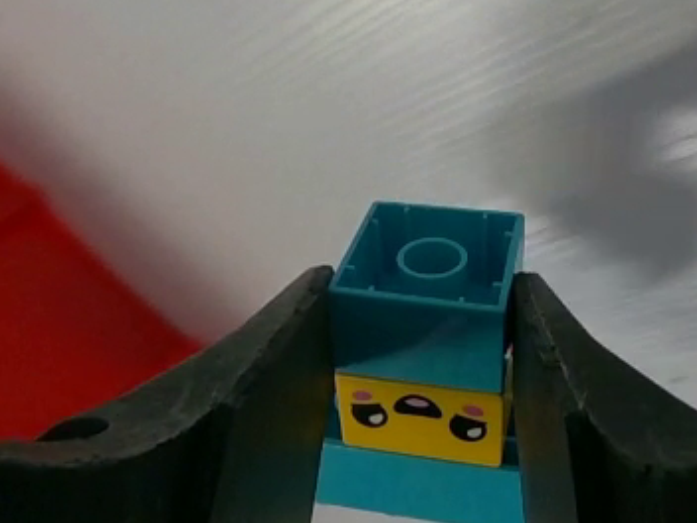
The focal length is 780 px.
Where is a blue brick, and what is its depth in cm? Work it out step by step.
Pixel: (420, 288)
Edges: (411, 382), (434, 207)
Size in pixels = √((434 - 411)² + (382 - 207)²) = 177 px
Actual size ≈ 3.4 cm
Distance from the camera = focal length · actual size / size in pixels = 780 · 3.4 / 177 = 15.0 cm
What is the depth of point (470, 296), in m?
0.14
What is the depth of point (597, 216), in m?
0.18
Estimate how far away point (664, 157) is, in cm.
16.6
